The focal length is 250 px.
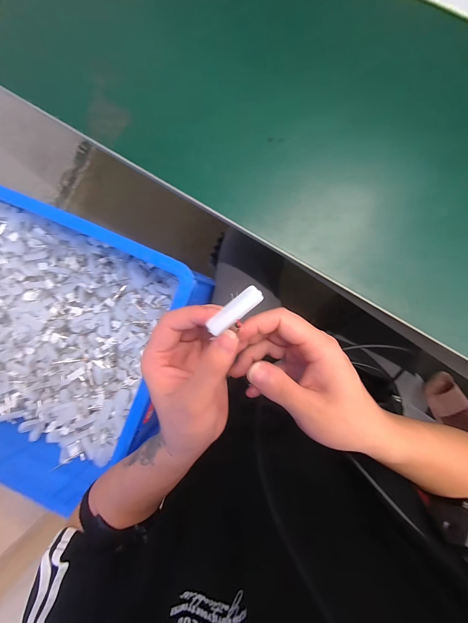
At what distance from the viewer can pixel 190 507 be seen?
0.289m

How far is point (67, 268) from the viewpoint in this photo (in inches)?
20.36

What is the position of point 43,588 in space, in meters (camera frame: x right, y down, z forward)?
(-0.181, 0.264, 0.238)

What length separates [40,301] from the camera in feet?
1.622

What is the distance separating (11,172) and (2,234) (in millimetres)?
640

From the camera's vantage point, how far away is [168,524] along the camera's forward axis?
0.900 ft

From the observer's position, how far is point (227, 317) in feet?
0.545

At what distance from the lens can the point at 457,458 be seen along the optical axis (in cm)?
21.5

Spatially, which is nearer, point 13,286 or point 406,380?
point 13,286

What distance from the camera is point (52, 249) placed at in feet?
1.608

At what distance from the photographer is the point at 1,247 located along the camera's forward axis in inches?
17.77

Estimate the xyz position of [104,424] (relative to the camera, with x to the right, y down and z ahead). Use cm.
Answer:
(-24.4, 21.3, 47.0)

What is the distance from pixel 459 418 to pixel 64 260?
1256 mm

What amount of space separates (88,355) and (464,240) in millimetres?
839

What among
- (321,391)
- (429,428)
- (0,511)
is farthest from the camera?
(0,511)

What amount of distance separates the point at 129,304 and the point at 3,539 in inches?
16.21

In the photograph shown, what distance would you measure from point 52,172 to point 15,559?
115.4 cm

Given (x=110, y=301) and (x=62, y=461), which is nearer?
(x=62, y=461)

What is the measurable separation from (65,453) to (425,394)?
1080 millimetres

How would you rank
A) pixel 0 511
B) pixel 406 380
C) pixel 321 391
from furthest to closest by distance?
1. pixel 406 380
2. pixel 0 511
3. pixel 321 391

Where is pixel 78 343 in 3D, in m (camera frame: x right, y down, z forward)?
(-0.324, 0.067, 0.520)

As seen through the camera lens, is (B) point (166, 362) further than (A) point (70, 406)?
No

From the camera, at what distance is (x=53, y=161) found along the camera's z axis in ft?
3.122
